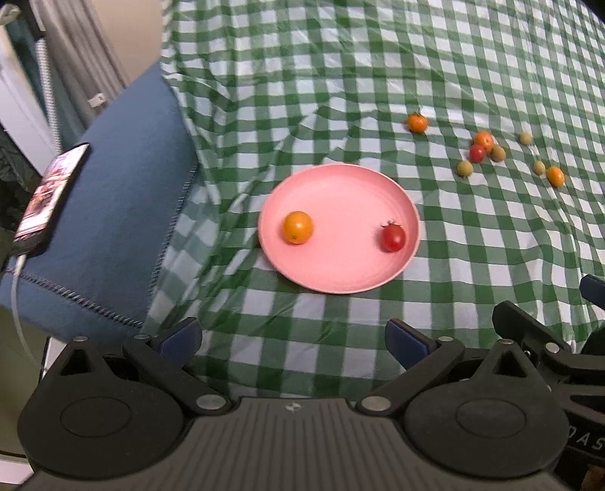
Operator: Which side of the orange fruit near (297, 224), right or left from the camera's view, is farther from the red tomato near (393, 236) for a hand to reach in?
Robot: Left
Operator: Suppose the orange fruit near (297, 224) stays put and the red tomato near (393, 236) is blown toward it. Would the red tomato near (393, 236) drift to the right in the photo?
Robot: No
